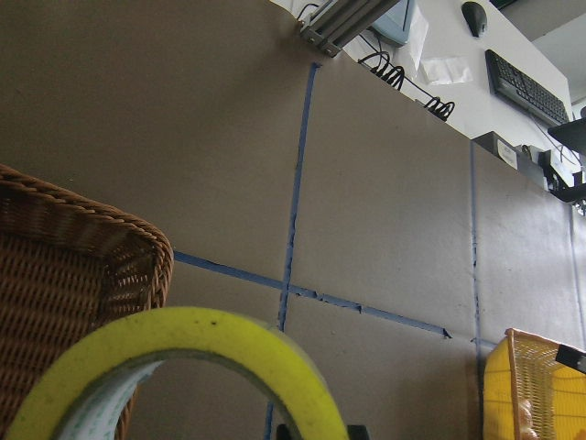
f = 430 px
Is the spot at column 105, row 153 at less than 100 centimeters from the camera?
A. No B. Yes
B.
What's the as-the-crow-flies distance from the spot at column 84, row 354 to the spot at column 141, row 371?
1.9 centimeters
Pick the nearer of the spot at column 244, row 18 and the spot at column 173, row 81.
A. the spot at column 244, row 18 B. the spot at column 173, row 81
B.
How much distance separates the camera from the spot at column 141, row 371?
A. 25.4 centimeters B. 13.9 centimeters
B.
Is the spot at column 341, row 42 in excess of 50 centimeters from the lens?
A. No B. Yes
B.
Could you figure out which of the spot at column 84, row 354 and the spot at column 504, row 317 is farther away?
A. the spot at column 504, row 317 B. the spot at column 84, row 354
A.
